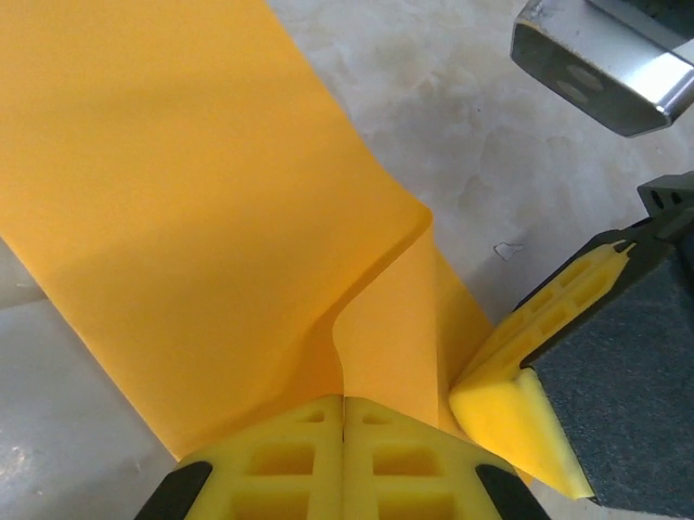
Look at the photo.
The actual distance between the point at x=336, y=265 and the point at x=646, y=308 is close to 0.074 m.
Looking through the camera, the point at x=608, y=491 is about 0.092 m away.
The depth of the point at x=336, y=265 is 0.123 m.
